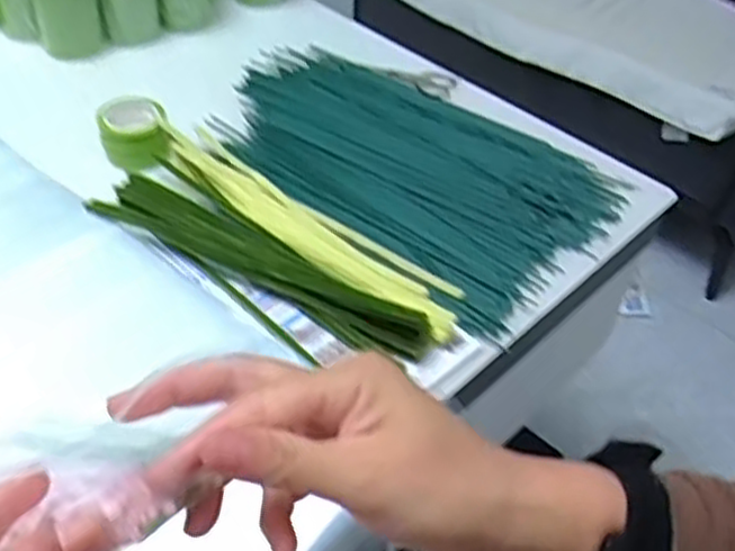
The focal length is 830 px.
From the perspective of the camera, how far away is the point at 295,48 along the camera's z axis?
0.937m

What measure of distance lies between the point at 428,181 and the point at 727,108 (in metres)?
0.742

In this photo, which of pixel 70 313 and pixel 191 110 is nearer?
pixel 70 313

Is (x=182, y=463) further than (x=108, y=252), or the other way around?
(x=108, y=252)

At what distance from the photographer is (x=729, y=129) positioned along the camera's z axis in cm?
123.8

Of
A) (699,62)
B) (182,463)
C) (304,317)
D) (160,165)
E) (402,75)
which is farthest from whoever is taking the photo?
(699,62)

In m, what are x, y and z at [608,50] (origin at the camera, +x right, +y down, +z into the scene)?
(0.423, -0.397, 1.439)

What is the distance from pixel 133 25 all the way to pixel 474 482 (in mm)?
793

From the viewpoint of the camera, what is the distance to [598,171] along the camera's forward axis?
810mm

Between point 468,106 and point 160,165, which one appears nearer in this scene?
point 160,165

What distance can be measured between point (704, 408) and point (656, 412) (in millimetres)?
83

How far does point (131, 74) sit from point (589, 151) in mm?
496

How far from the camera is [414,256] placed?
69.0 centimetres

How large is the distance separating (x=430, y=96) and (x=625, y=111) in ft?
2.020

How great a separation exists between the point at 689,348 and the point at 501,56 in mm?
612

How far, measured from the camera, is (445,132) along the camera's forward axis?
82.4 cm

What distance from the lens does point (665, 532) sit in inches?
11.51

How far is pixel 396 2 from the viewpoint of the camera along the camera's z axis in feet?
5.378

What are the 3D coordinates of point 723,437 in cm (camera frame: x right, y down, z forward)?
(55.6, 25.4, 127.4)

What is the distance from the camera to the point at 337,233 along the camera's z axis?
70.1cm

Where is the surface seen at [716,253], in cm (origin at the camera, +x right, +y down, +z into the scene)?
(62.9, -4.0, 147.0)

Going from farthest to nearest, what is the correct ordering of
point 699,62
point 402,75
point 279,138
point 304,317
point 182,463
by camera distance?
point 699,62 → point 402,75 → point 279,138 → point 304,317 → point 182,463

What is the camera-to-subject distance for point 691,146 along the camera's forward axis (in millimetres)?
1329
